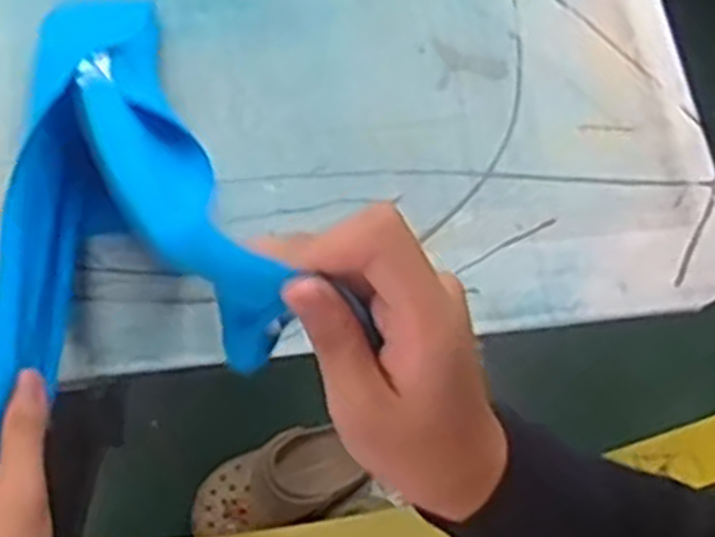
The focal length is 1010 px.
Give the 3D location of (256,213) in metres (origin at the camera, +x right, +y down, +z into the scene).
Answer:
(-0.056, -0.030, 0.564)

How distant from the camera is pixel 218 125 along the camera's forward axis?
58.6cm

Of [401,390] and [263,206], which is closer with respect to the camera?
[401,390]

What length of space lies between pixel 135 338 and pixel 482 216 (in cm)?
20.5

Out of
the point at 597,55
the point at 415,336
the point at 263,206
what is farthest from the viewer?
the point at 597,55

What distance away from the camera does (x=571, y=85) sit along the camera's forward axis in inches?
24.11

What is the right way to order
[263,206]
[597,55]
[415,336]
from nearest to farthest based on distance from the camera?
[415,336]
[263,206]
[597,55]

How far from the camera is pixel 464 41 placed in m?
0.633

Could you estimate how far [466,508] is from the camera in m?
0.392

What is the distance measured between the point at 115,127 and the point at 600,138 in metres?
0.294

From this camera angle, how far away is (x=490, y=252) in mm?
572

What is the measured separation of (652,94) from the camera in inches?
24.56

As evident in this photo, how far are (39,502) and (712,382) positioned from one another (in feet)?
4.420

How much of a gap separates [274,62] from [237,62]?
0.072 feet

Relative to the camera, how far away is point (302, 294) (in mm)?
335

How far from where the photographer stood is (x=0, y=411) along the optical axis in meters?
0.433

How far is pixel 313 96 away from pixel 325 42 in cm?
3.8

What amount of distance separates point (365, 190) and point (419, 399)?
9.56 inches

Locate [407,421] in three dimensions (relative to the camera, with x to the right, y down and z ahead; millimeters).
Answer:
(17, 54, 358)

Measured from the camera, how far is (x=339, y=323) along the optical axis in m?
0.344

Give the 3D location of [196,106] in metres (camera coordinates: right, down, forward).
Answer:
(-0.094, -0.094, 0.590)

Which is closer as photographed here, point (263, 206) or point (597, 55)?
point (263, 206)

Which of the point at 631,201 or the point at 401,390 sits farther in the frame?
the point at 631,201
